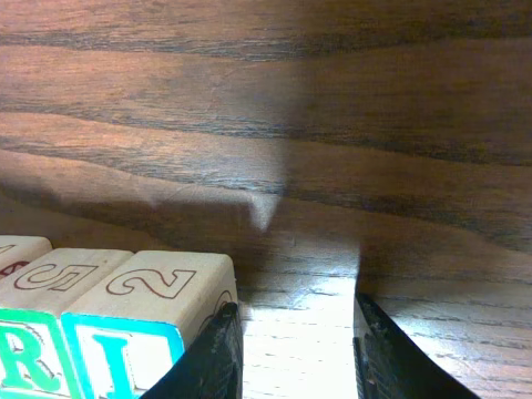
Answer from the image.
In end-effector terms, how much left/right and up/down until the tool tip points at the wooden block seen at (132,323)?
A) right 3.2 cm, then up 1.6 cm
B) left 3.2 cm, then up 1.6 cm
B) left 3.2 cm, then up 1.6 cm
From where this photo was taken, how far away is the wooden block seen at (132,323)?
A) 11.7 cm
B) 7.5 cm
B) 7.5 cm
